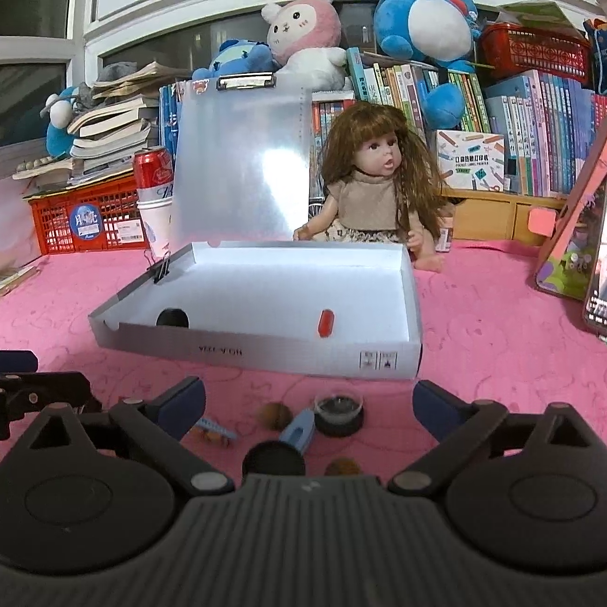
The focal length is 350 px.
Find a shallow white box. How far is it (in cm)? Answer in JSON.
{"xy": [270, 353], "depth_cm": 25.7}
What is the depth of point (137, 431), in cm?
7.1
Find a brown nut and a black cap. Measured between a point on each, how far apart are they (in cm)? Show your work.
Brown nut: pixel (275, 414), depth ≈ 20.6 cm
Black cap: pixel (274, 460), depth ≈ 17.1 cm
Difference in the image plane ≈ 1.5 cm
Depth difference = 20.6 - 17.1 = 3.5 cm
Straight-line distance = sqrt(difference in the image plane^2 + depth difference^2) = sqrt(1.5^2 + 3.5^2) = 3.8 cm
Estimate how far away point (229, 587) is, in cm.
3.2
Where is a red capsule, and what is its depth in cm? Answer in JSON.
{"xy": [327, 322], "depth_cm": 31.3}
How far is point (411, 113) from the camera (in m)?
0.523
